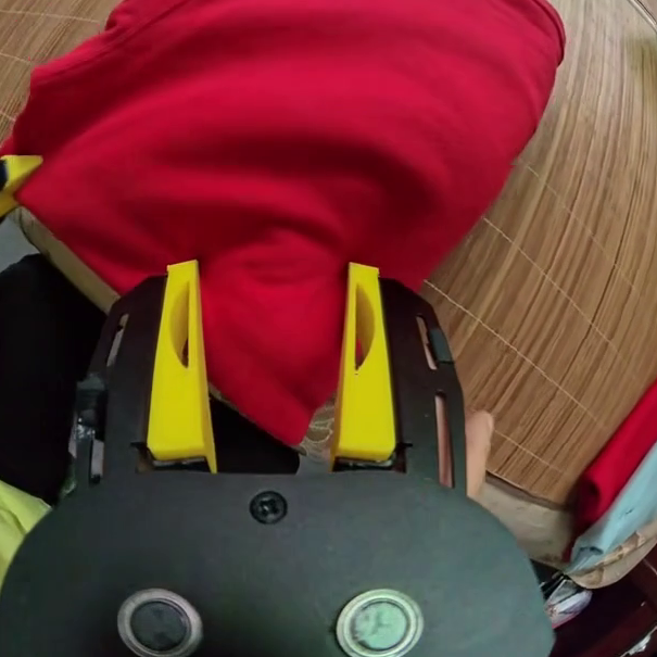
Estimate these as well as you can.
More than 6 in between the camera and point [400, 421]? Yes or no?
No.
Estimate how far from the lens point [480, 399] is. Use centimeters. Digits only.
25.7
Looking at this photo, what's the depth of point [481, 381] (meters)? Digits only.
0.254
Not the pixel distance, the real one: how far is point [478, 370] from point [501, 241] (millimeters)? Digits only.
109
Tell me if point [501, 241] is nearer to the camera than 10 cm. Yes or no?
No.
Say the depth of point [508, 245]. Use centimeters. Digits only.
23.0
